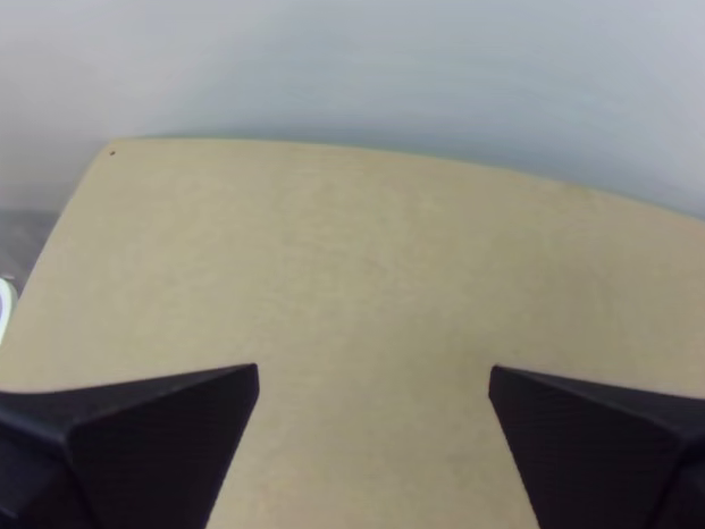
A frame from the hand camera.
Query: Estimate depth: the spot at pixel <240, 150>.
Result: 16.3 in
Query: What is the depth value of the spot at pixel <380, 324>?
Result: 12.1 in
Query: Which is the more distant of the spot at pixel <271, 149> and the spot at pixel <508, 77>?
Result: the spot at pixel <271, 149>
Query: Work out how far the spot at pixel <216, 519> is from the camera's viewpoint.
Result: 8.5 in
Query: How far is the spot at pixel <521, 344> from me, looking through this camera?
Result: 11.9 in
